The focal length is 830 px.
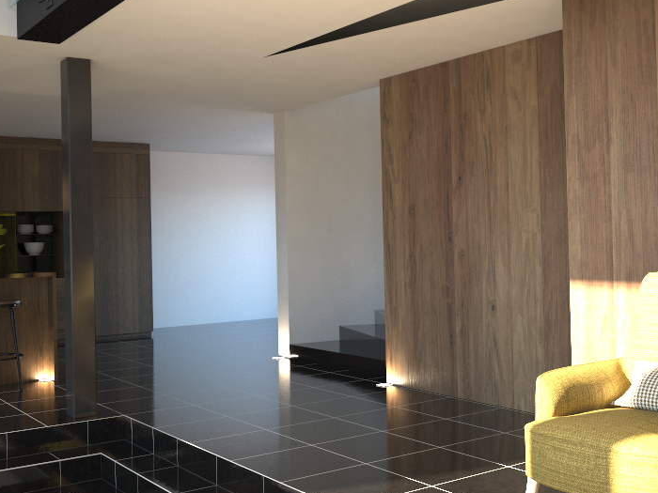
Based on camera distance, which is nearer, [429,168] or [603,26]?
[603,26]

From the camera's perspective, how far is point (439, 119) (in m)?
6.71

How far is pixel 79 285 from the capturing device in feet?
20.6

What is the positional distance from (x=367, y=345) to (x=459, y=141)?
8.98 ft

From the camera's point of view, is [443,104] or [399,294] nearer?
[443,104]

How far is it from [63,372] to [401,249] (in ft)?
12.5

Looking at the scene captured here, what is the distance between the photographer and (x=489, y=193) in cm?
628

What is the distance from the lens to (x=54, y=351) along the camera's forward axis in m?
8.00

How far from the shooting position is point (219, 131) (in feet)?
35.0

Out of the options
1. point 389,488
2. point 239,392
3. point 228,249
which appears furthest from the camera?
point 228,249

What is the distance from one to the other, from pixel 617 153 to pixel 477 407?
257cm

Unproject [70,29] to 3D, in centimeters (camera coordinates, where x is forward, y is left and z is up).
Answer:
(538, 166, 140)

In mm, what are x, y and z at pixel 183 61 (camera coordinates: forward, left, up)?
(6466, 1127, 1438)

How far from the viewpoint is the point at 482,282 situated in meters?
6.36

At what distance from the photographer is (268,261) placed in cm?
1386

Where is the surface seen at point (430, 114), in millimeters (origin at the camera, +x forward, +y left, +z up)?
(6797, -837, 1088)

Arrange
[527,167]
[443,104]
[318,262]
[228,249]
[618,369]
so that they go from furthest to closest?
[228,249], [318,262], [443,104], [527,167], [618,369]

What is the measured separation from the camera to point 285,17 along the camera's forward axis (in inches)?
206

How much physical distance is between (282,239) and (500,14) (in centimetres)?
446

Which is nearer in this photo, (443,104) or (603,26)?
(603,26)

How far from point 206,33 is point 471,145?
2.19m

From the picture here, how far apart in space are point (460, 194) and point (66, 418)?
3.44 metres

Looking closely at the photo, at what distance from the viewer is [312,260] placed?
30.3 ft
